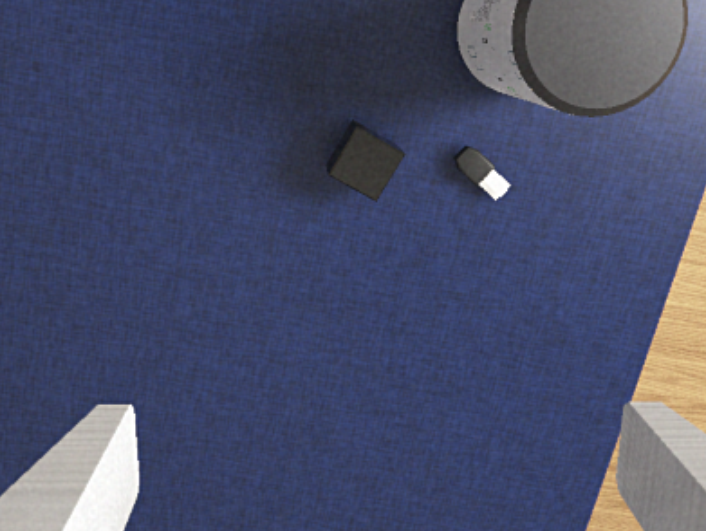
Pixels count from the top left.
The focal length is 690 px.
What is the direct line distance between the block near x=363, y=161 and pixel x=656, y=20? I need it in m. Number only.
0.155
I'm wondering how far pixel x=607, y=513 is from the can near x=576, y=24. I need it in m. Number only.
1.398
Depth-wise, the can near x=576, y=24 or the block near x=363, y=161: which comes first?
can
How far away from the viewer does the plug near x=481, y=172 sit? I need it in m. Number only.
0.401
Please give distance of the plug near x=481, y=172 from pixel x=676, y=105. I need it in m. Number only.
0.122
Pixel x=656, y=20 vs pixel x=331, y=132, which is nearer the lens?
pixel x=656, y=20
